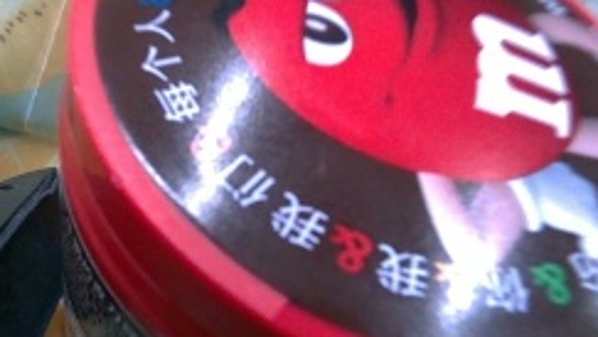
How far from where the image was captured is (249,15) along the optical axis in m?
0.051

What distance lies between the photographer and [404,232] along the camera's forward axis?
4.3cm

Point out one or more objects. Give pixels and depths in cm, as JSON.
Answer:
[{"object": "jar", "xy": [387, 146], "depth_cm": 4.7}]

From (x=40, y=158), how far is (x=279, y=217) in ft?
0.293

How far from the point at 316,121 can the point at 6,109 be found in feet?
0.297

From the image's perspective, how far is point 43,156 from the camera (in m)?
0.111

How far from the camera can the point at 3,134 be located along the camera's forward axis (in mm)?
109

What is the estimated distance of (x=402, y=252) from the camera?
42 mm

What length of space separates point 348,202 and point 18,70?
95 mm

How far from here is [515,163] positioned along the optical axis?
0.169ft

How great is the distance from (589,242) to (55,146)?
0.334 feet

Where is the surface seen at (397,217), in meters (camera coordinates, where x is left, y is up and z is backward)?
(-0.008, -0.004, -0.044)

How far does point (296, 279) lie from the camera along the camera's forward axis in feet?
0.125

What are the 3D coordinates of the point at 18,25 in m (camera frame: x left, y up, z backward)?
(0.062, 0.032, -0.111)

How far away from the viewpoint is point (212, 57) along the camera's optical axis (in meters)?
0.047

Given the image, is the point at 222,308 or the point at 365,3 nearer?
the point at 222,308
